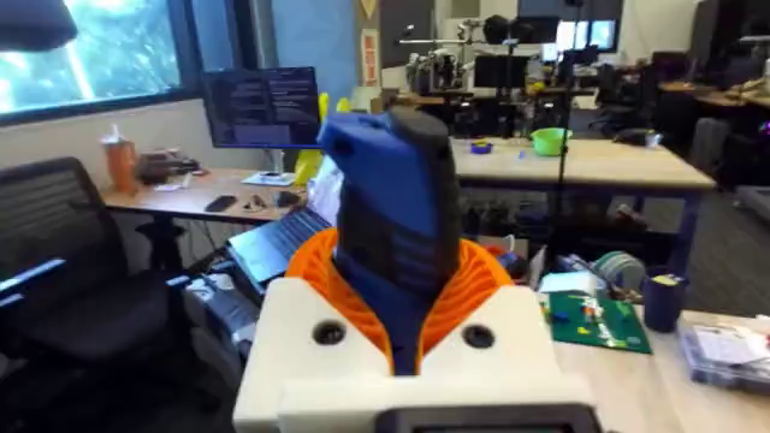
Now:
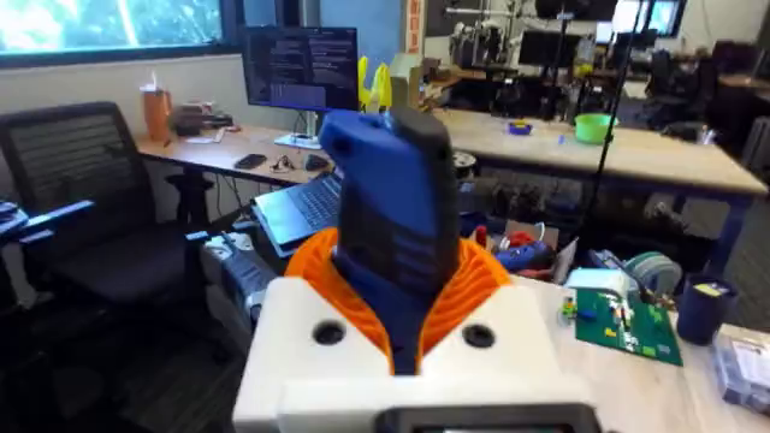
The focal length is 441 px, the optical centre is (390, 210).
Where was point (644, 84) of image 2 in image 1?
[592, 97]
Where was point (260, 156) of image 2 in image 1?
[230, 198]
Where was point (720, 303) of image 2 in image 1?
[676, 292]
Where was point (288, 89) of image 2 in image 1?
[252, 130]
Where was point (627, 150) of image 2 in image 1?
[584, 159]
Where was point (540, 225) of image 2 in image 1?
[509, 237]
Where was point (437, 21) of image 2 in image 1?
[391, 53]
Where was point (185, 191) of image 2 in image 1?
[157, 240]
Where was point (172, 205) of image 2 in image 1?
[144, 255]
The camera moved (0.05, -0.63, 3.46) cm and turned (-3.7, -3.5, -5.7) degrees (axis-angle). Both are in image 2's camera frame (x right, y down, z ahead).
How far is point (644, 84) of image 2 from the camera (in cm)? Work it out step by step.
Same point in image 1: (592, 97)
Lens distortion: small
With the camera's turn undone = (592, 97) rotated by (3.7, 3.5, 5.7) degrees = (642, 85)
Parallax in x = 642 - 644 = -2 px, too small to triangulate
Depth by eye ~ 641.2 cm
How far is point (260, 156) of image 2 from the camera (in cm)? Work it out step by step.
Same point in image 1: (230, 198)
Lens distortion: small
With the camera's turn undone = (230, 198) rotated by (3.7, 3.5, 5.7) degrees = (262, 156)
Parallax in x = 262 - 260 = 2 px, too small to triangulate
Depth by eye ~ 184.5 cm
